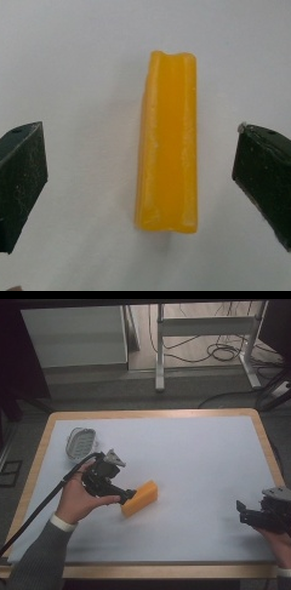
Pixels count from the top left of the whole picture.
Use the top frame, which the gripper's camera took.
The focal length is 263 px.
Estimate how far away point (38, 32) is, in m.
0.249
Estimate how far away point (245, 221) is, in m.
0.202
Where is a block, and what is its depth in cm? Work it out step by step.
Location: (168, 142)
Edge pixels: (166, 54), (166, 230)
Size in the image = 230 - 54 = 176 px
Actual size ≈ 10.9 cm
Distance = focal length · actual size / size in the image = 263 · 10.9 / 176 = 16.3 cm
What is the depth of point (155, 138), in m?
0.151
